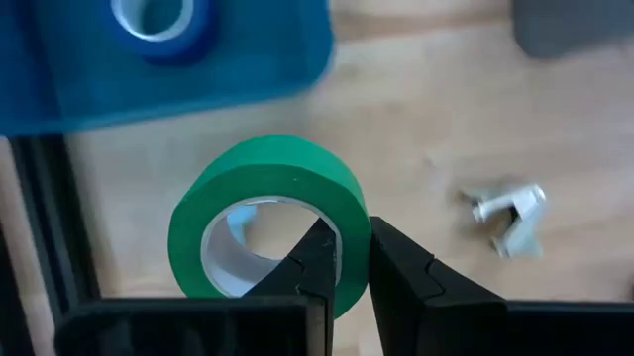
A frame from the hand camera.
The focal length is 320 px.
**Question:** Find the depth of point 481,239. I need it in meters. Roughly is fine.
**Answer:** 0.23 m

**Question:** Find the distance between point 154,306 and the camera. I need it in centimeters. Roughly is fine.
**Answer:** 3 cm

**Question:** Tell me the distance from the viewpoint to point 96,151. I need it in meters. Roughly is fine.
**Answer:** 0.22 m

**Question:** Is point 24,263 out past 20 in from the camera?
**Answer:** nope

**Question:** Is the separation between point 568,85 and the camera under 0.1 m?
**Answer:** nope

